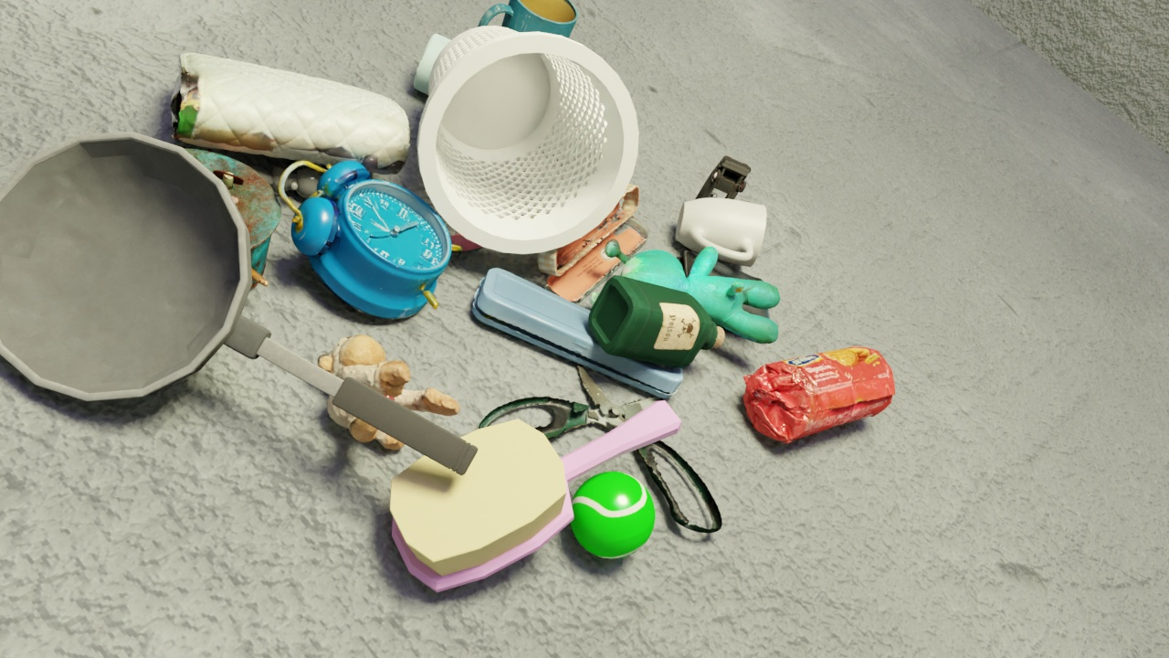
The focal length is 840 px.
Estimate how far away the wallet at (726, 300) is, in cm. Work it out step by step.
Edges: (688, 272), (778, 329)
True size parallel to the image plane: about 11.7 cm
Apparent size = sqrt((778 - 688)^2 + (329 - 272)^2) = 107 px
Distance from the camera = focal length * true size / apparent size = 840 * 11.7 / 107 = 91.9 cm
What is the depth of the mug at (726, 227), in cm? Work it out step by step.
Edges: (678, 219), (763, 238)
True size parallel to the image plane: about 9.8 cm
Apparent size = sqrt((763 - 678)^2 + (238 - 219)^2) = 87 px
Distance from the camera = focal length * true size / apparent size = 840 * 9.8 / 87 = 94.6 cm
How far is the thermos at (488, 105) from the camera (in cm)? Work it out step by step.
Edges: (414, 87), (594, 88)
True size parallel to the image plane: about 20.4 cm
Apparent size = sqrt((594 - 414)^2 + (88 - 87)^2) = 180 px
Distance from the camera = focal length * true size / apparent size = 840 * 20.4 / 180 = 95.2 cm
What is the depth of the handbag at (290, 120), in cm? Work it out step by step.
Edges: (174, 97), (409, 138)
True size parallel to the image plane: about 21.5 cm
Apparent size = sqrt((409 - 174)^2 + (138 - 97)^2) = 239 px
Distance from the camera = focal length * true size / apparent size = 840 * 21.5 / 239 = 75.6 cm
